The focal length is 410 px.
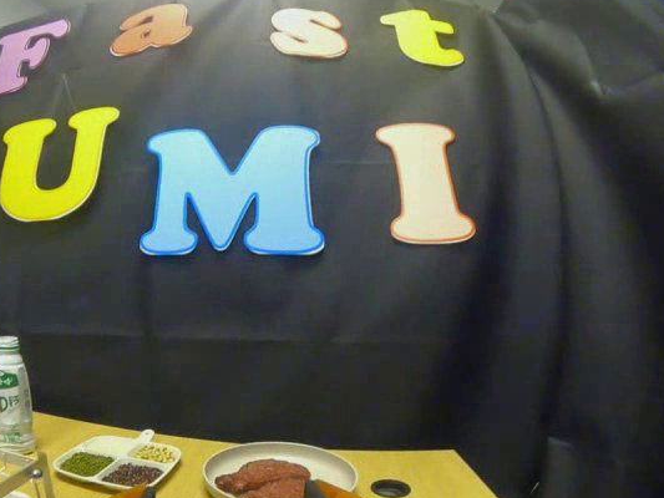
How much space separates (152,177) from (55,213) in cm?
20.8

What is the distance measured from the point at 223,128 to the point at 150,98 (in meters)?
0.180

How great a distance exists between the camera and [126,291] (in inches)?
24.95

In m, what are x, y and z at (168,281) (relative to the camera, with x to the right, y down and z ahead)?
(-0.272, 0.058, 0.645)

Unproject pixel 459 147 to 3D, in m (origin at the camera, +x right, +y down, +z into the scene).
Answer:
(0.252, -0.231, 0.746)

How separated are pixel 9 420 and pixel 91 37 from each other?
959 millimetres

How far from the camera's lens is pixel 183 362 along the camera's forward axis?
2.035 feet

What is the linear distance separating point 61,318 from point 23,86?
66.4 centimetres

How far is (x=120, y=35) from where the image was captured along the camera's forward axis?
2.449 feet

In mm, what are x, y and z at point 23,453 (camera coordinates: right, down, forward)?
(-396, 296, 353)

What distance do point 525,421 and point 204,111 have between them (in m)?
0.889

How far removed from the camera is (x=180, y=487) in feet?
1.196

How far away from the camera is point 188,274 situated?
65.1cm

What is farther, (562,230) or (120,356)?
(562,230)

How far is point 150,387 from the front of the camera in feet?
1.982

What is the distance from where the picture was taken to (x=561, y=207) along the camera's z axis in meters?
0.707

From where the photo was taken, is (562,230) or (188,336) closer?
(188,336)

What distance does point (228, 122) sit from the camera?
71.3 cm

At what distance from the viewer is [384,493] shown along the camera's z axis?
0.401m

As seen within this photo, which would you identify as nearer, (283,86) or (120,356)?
(120,356)

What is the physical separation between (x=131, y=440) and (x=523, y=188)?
0.840 meters
